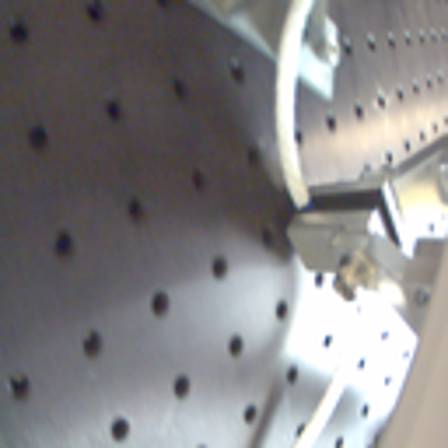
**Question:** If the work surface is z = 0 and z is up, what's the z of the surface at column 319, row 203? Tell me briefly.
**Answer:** It's 1.8 cm up.

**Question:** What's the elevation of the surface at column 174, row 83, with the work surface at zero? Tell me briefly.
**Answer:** Its height is 0.0 cm.

